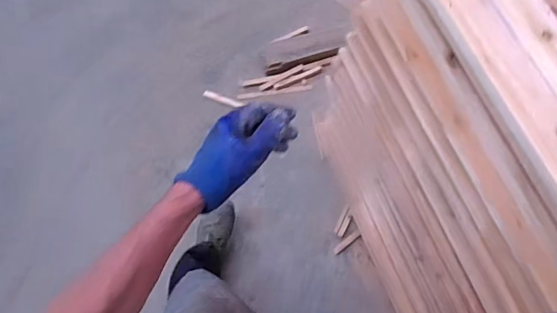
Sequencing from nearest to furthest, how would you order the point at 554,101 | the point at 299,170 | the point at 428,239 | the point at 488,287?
the point at 554,101, the point at 488,287, the point at 428,239, the point at 299,170

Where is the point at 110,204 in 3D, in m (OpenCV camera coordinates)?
(-0.637, 0.184, 1.618)

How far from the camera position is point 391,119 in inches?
33.86

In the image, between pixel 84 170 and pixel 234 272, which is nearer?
pixel 234 272

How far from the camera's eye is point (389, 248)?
3.614 feet

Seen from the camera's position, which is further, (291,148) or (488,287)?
(291,148)

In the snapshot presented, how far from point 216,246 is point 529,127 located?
932 mm

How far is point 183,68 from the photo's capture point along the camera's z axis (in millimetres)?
1659

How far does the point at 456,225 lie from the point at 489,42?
0.34m

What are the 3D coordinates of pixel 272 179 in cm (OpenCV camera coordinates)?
(-2.0, 7.9, 148.6)

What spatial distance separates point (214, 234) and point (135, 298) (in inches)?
33.31

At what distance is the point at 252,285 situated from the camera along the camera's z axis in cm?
133.1

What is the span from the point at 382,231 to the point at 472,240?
1.280ft

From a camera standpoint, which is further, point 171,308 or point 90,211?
point 90,211

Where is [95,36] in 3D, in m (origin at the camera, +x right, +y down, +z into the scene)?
(-0.687, -0.450, 1.605)

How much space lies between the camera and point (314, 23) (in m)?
1.66

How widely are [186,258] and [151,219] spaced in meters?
0.77

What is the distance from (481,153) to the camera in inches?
25.05

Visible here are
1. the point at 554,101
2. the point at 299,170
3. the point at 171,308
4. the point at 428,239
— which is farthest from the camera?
the point at 299,170

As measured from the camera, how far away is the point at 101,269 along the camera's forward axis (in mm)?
399

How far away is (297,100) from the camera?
1.59 meters

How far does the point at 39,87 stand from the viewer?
4.978ft

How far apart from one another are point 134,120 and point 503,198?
1357 mm
